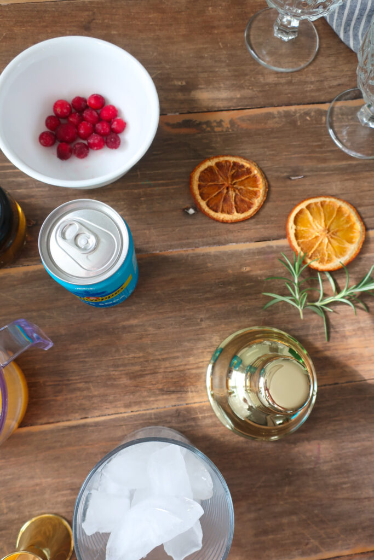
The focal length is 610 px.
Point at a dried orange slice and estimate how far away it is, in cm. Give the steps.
Position in the image: (326, 232)
Edges: (290, 213), (359, 249)
Size in pixels = √((359 - 290)² + (249 - 213)²) = 78 px
Physical size ≈ 6.0 cm
Depth = focal length × physical size / size in pixels = 610 × 6.0 / 78 = 46.9 cm
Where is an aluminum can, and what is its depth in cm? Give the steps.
Position in the image: (89, 251)
Edges: (59, 206), (122, 301)
Size in pixels = √((122 - 59)² + (301 - 206)²) = 114 px
Physical size ≈ 7.0 cm
Depth = focal length × physical size / size in pixels = 610 × 7.0 / 114 = 37.5 cm
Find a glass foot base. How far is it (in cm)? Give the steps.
Position in the image: (278, 46)
Edges: (246, 30), (314, 56)
Size in pixels = √((314 - 246)² + (56 - 30)²) = 73 px
Physical size ≈ 6.0 cm
Depth = focal length × physical size / size in pixels = 610 × 6.0 / 73 = 50.1 cm
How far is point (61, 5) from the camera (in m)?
0.483
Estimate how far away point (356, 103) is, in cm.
49.3
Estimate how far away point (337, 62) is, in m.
0.494
